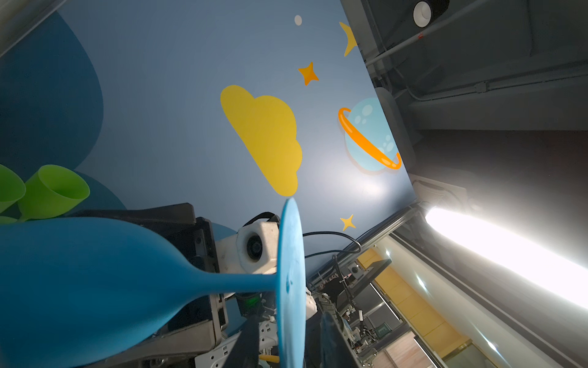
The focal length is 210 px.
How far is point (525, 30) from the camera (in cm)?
171.1
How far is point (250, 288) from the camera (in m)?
0.095
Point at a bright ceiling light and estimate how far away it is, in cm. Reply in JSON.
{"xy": [491, 238], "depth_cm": 52.3}
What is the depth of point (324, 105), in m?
0.645
